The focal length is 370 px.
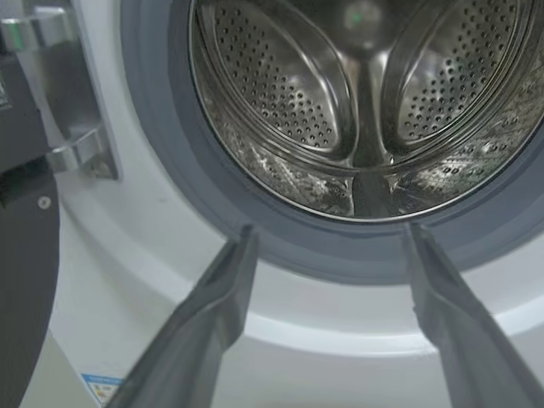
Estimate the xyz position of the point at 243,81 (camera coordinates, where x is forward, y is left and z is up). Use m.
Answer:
(0.660, 0.048, 0.210)

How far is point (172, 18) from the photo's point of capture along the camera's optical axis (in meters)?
0.24

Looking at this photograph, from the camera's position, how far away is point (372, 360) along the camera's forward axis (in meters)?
0.36

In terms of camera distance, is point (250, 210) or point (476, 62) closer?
point (250, 210)

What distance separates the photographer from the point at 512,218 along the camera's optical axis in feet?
0.89

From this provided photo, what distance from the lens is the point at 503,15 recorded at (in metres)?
0.52

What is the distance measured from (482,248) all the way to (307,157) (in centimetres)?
45.0

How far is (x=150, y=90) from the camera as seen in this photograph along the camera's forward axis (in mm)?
268

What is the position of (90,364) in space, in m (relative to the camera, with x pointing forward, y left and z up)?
(0.448, 0.204, -0.182)

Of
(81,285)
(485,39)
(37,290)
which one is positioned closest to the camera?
(37,290)

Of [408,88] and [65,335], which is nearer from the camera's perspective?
[65,335]

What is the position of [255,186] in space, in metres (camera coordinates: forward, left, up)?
(0.387, 0.016, 0.017)

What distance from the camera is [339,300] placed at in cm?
35.2

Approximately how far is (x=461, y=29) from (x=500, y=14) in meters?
0.06

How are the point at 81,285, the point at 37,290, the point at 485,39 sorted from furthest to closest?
the point at 485,39
the point at 81,285
the point at 37,290

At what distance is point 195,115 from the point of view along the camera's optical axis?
31.5 centimetres

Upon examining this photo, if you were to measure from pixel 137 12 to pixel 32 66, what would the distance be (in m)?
0.08

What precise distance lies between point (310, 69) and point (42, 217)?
0.47 metres

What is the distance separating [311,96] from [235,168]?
324 millimetres

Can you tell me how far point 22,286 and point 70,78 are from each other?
0.14 meters

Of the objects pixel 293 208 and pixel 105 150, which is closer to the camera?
pixel 105 150

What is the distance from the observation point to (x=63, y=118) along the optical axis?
28.5 cm

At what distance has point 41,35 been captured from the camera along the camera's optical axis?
23.5 cm
